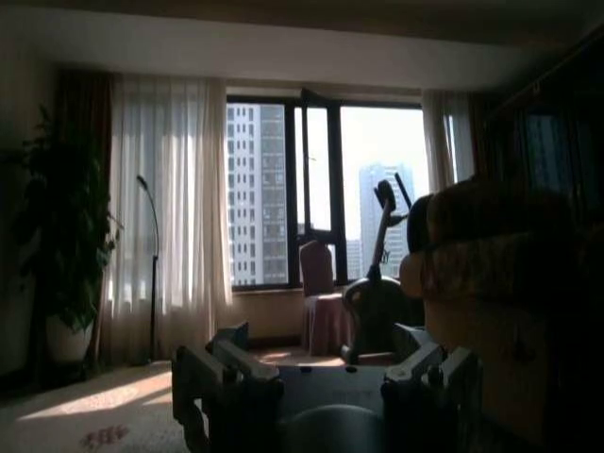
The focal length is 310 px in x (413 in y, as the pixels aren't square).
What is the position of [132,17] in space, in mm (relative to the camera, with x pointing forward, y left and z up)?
(2561, 1450, 1338)

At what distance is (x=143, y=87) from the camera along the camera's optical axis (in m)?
3.52

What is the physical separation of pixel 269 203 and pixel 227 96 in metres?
1.11

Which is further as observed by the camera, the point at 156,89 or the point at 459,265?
the point at 156,89

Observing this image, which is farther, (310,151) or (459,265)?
(310,151)

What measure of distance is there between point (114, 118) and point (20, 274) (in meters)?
1.47

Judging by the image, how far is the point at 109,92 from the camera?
10.981 feet

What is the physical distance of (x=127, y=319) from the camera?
321.6 cm

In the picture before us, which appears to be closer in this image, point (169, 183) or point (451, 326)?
point (451, 326)

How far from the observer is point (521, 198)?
192.1cm

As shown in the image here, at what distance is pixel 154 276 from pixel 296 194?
1.77 metres

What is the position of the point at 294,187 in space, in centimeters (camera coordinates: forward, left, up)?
(390.9, 13.9, 41.1)

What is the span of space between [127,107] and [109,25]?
92.8cm

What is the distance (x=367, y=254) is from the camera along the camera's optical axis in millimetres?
3889

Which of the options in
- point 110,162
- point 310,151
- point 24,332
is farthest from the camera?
point 310,151

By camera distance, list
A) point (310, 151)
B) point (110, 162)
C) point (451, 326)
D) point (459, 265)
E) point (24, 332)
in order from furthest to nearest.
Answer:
point (310, 151)
point (110, 162)
point (24, 332)
point (451, 326)
point (459, 265)

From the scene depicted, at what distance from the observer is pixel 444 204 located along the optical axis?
1829 millimetres

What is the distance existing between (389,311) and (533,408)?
1.71 meters

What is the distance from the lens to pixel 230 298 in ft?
11.19

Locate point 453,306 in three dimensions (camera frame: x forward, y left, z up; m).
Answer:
(1.664, -0.801, -0.308)

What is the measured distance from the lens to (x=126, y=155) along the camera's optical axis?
134.45 inches

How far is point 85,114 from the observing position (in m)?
3.24

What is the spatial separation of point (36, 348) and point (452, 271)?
3494mm
